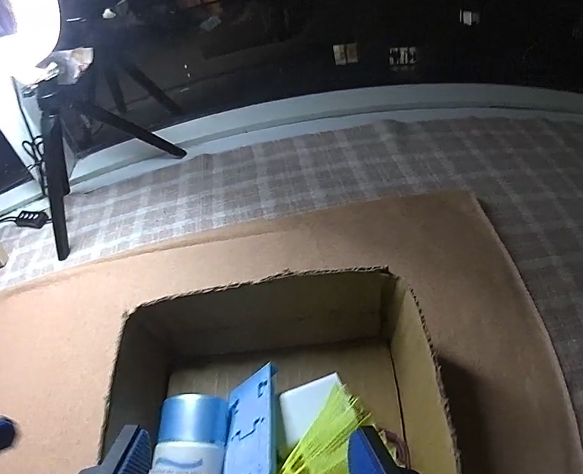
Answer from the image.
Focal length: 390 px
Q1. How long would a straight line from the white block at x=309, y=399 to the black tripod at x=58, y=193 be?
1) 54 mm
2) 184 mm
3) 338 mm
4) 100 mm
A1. 3)

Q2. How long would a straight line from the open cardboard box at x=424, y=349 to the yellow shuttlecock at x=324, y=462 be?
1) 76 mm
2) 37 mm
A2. 1)

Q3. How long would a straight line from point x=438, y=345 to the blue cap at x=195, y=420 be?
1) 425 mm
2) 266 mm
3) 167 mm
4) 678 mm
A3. 3)

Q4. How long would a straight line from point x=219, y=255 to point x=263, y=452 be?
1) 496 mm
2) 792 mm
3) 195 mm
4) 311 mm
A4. 3)

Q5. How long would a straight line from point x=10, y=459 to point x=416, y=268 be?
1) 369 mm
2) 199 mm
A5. 1)

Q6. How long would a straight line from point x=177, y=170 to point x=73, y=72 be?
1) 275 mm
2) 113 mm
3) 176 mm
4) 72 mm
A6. 3)

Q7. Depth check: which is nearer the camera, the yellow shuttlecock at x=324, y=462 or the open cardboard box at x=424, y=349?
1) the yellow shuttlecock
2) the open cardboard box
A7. 1)

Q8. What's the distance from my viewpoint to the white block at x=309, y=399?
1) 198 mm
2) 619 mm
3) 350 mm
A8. 1)

